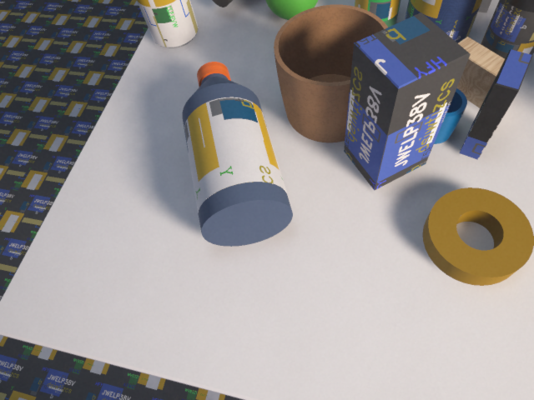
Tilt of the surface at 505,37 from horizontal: 90°
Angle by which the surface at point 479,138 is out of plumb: 0°
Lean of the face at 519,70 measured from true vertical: 90°
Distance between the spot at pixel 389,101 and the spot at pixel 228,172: 5 inches
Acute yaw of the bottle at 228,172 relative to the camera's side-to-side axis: 77°
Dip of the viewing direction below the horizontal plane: 60°
